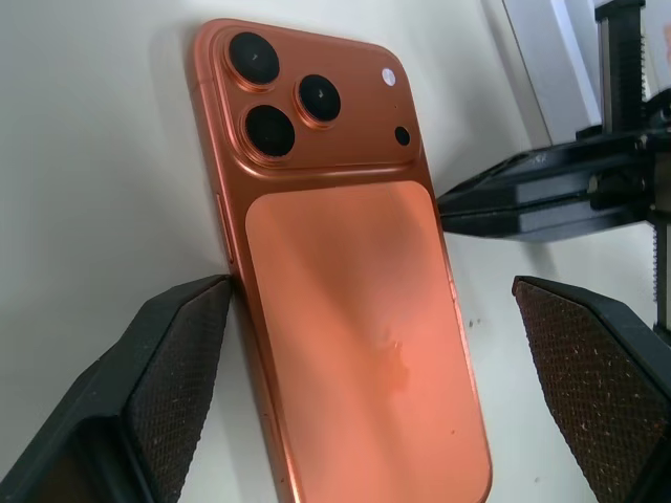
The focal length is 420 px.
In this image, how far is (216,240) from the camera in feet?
0.346

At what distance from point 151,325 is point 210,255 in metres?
0.037

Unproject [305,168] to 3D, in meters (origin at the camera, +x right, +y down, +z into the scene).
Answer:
(-0.008, -0.022, 0.108)

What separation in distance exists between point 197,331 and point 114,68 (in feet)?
0.218

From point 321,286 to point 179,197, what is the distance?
0.041m

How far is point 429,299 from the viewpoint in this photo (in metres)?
0.127

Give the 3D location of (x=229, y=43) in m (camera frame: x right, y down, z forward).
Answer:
(-0.026, -0.051, 0.099)

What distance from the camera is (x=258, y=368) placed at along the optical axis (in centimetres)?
9.5

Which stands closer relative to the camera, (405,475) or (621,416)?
(621,416)

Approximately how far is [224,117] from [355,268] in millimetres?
50

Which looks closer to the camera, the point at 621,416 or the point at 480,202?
the point at 621,416

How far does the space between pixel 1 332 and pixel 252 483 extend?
63 mm

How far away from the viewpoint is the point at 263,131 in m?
0.102

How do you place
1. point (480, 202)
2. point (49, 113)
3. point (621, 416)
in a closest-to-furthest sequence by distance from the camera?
point (621, 416) < point (49, 113) < point (480, 202)

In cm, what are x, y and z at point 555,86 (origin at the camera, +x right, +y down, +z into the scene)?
(12.5, -9.6, 23.3)

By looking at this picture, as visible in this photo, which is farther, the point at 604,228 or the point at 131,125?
the point at 604,228

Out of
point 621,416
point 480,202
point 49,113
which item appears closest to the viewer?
point 621,416

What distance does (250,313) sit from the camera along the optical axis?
95 mm

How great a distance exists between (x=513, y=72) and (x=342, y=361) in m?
0.184

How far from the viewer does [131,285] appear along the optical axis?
3.63 inches

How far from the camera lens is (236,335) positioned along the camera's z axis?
0.332ft

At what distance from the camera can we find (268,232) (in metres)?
0.099

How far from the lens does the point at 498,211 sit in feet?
0.429
